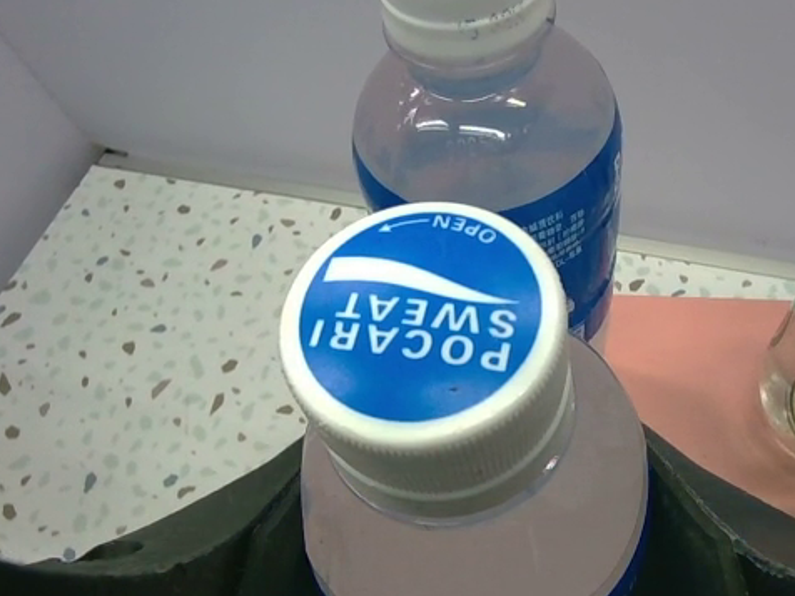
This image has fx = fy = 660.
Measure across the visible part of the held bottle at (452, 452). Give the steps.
Physical size ≈ 5.5 cm
Endpoints: (302, 472), (640, 428)
Apparent size = √((640 − 302)² + (472 − 428)²) = 341 px
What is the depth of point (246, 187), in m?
0.853
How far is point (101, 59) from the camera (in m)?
0.764
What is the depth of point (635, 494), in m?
0.103
